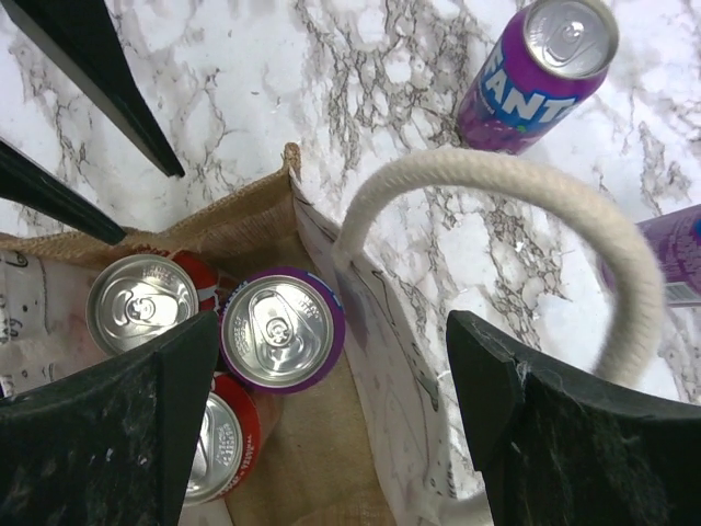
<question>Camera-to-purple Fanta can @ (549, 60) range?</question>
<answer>Approximately 0.234 m</answer>
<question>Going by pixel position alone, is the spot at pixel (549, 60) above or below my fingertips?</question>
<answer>Above</answer>
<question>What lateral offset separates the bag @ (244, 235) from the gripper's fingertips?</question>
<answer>0.050 m to the left</answer>
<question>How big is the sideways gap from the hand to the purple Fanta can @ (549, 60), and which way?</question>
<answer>0.117 m to the right</answer>
